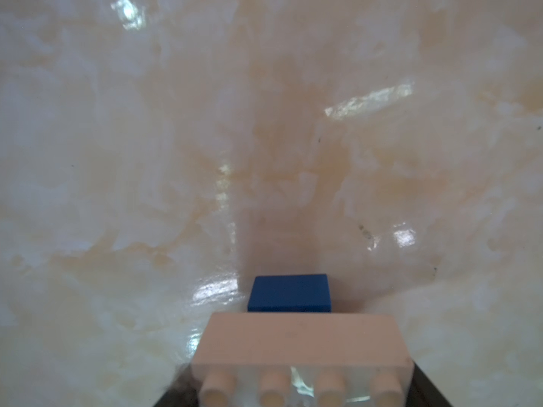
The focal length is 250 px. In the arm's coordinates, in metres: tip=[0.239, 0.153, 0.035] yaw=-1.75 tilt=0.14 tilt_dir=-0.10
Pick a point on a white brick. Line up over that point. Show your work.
White brick: pixel (303, 360)
Going straight down, the gripper lands at: (297, 367)
Offset right in the image ≈ 0.002 m
Offset up in the image ≈ 0.023 m
Image right, in the arm's axes = (cos(yaw), sin(yaw)) = (cos(-1.75), sin(-1.75)) = (-0.178, -0.984)
Image up, in the arm's axes = (-sin(yaw), cos(yaw)) = (0.984, -0.178)
Move = offset right · image right + offset up · image up = 0.002 · (-0.178, -0.984) + 0.023 · (0.984, -0.178) = (0.022, -0.006) m
Target = tip + move = (0.239, 0.153) + (0.022, -0.006) = (0.261, 0.147) m
Distance to move = √(0.022² + (-0.006)²) = 0.023 m
Lined up already (within 0.02 m)? 0.023 ≥ 0.02, so no
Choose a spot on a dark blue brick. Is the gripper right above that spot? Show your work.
Dark blue brick: pixel (290, 293)
Going straight down, the gripper lands at: (297, 367)
Offset right in the image ≈ -0.003 m
Offset up in the image ≈ 0.022 m
Image right, in the arm's axes = (cos(yaw), sin(yaw)) = (cos(-1.75), sin(-1.75)) = (-0.178, -0.984)
Image up, in the arm's axes = (-sin(yaw), cos(yaw)) = (0.984, -0.178)
Move = offset right · image right + offset up · image up = -0.003 · (-0.178, -0.984) + 0.022 · (0.984, -0.178) = (0.022, -0.001) m
Target = tip + move = (0.239, 0.153) + (0.022, -0.001) = (0.261, 0.152) m
Distance to move = √(0.022² + (-0.001)²) = 0.022 m
Lined up (within 0.02 m)? 0.022 ≥ 0.02, so no
